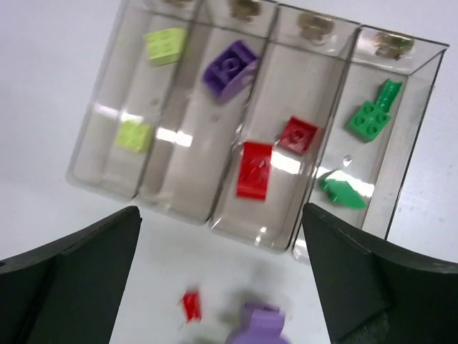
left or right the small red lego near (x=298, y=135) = right
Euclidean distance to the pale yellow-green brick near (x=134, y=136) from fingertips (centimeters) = 22
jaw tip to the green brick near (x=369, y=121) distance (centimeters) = 23
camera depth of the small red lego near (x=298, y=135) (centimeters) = 32
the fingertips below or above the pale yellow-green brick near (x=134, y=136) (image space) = below
